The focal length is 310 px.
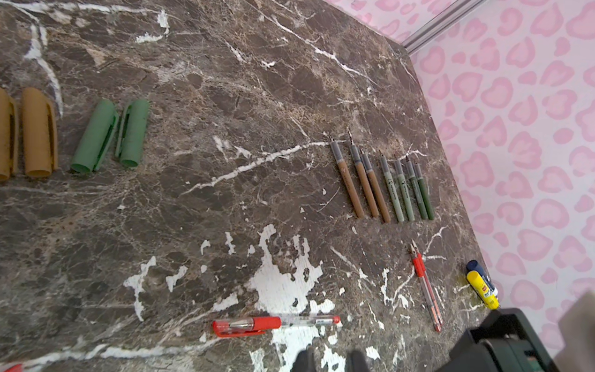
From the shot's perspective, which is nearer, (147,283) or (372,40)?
(147,283)

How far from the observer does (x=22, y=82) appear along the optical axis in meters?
0.245

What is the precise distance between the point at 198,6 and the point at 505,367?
1.378 feet

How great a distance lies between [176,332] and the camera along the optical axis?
252mm

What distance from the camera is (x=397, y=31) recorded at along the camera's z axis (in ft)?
2.661

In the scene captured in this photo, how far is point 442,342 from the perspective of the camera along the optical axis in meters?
0.492

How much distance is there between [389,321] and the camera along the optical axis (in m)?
0.421

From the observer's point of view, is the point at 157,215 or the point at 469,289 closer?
the point at 157,215

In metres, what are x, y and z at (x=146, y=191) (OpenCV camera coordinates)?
(-0.122, 0.004, 0.273)

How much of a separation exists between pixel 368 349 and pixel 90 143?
1.135 feet

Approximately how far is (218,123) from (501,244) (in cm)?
76.8

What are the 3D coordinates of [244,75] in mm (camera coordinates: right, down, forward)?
(-61, -125, 392)

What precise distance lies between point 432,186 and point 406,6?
1.341 feet

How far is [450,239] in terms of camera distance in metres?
0.644

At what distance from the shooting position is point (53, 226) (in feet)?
0.747

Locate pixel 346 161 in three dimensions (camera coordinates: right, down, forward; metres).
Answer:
(0.077, -0.035, 0.479)

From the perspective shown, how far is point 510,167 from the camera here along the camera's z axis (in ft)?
2.412

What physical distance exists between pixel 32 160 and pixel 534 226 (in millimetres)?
896

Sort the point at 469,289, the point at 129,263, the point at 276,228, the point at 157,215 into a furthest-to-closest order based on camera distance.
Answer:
1. the point at 469,289
2. the point at 276,228
3. the point at 157,215
4. the point at 129,263

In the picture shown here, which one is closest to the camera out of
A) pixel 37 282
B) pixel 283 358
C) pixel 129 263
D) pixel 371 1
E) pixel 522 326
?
pixel 522 326

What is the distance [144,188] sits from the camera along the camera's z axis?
27.3 centimetres

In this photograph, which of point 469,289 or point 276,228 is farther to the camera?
point 469,289

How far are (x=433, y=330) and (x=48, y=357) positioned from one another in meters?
0.478
